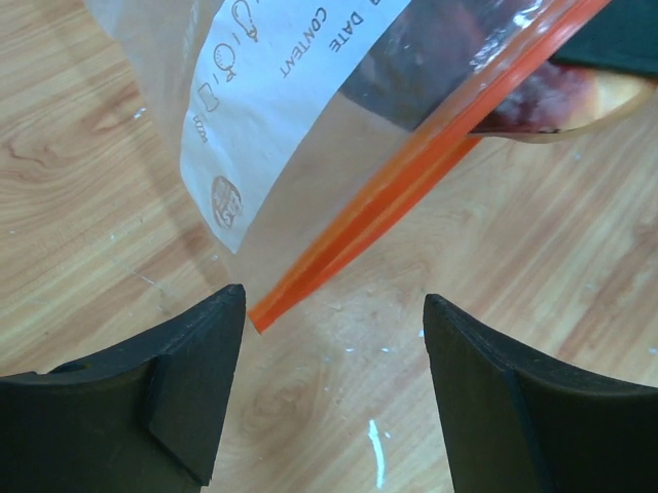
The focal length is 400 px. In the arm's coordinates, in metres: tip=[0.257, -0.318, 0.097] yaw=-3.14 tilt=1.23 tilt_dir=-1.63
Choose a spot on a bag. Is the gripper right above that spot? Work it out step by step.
Bag: at (312, 118)
Spot straight below the gripper: (309, 332)
Offset right in the picture ≈ -0.015 m
Offset up in the picture ≈ 0.050 m
Picture right, in the arm's axes = (cos(yaw), sin(yaw)) = (cos(-3.14), sin(-3.14)) = (-1.000, -0.002)
Picture up, in the arm's axes = (-sin(yaw), cos(yaw)) = (0.002, -1.000)
Move = offset right * picture right + offset up * picture up = -0.015 * (-1.000, -0.002) + 0.050 * (0.002, -1.000) = (0.015, -0.050) m
New position = tip + move = (0.257, -0.318) + (0.015, -0.050) = (0.272, -0.368) m
Distance to move = sqrt(0.015^2 + (-0.050)^2) = 0.052 m
Lined up (within 0.02 m)? 0.052 >= 0.02, so no
